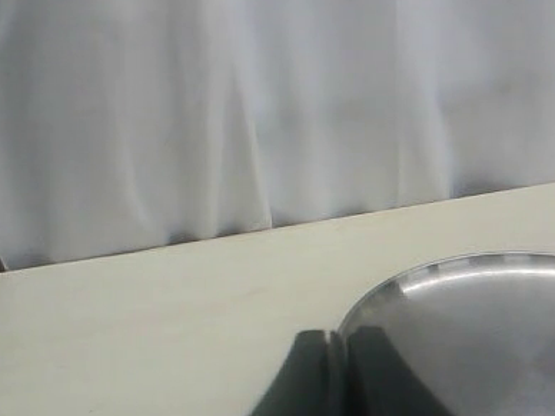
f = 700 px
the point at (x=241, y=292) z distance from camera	0.589m
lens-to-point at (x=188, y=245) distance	0.693m
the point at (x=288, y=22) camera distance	0.624m
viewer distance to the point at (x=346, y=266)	0.606m
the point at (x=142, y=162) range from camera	0.661m
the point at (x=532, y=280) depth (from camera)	0.524m
